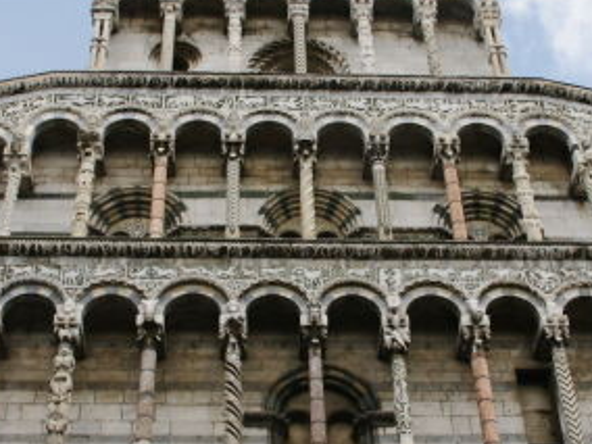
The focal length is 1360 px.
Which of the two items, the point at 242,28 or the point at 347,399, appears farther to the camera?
the point at 242,28

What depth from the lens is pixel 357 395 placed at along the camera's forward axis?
16826 mm

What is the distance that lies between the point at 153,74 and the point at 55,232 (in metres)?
2.88

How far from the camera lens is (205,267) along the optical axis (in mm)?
16952

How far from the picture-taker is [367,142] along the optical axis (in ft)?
62.8

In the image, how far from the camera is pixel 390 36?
22571mm

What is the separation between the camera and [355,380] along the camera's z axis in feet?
55.5

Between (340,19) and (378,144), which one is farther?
(340,19)

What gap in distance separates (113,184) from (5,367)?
3647 millimetres

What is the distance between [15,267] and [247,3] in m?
7.55

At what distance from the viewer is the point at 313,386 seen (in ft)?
52.6

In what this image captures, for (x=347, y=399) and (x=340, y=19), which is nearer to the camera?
(x=347, y=399)

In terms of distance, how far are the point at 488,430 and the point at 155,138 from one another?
255 inches

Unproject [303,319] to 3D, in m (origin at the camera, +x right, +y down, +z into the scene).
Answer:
(0.09, 1.19, 16.47)

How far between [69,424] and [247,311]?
2.51m

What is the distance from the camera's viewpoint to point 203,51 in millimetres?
22152

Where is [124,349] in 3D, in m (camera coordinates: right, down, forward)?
(-2.15, 1.59, 16.98)

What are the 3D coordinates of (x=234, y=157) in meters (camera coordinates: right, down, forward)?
(-0.86, -0.90, 18.96)

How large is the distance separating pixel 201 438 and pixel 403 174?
5.44 meters

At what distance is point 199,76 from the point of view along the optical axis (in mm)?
19746

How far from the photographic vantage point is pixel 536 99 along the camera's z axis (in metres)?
19.8
